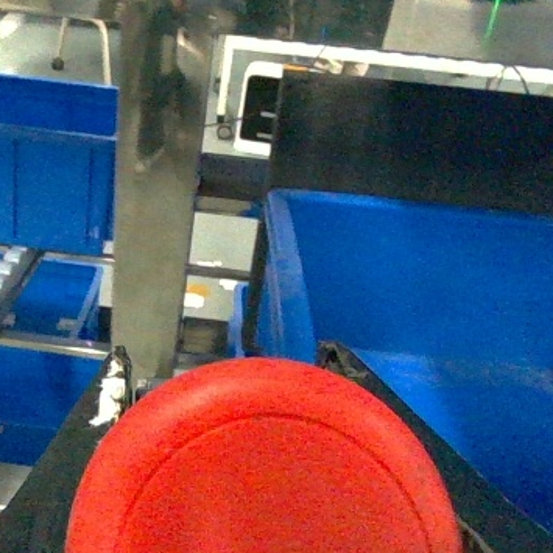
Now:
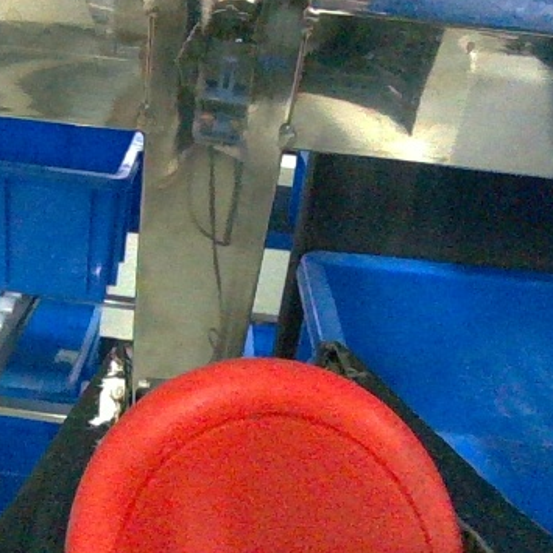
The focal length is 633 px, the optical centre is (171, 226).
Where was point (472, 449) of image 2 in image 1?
[419, 370]
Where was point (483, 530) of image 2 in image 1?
on the gripper
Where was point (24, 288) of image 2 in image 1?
[29, 241]
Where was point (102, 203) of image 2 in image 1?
[100, 161]
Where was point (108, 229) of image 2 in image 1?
[104, 186]
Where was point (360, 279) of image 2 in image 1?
[319, 213]
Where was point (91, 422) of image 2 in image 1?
on the gripper
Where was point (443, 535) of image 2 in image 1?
on the gripper
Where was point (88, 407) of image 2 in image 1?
on the gripper
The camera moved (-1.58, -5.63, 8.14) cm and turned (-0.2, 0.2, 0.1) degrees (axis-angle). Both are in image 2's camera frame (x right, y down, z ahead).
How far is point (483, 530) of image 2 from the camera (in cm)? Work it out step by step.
Same point in image 1: it moves with the camera, so can't triangulate
Depth ≈ 6.1 cm
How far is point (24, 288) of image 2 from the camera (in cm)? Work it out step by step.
Same point in image 1: (29, 241)
Lens distortion: small
Without the rotation = (29, 241) rotated by (0.2, -0.2, -0.1) degrees = (27, 239)
Shift in y = 239 - 288 = -49 px
Pixels from centre = 239 - 226 = 13 px
Depth = (focal length * move down - pixels from centre * move ahead) / shift = (633 * (-5.63) - 13 * 8.14) / (-49) = (-3563.79 - 105.82) / (-49) = -3669.61 / (-49) = 74.9 cm
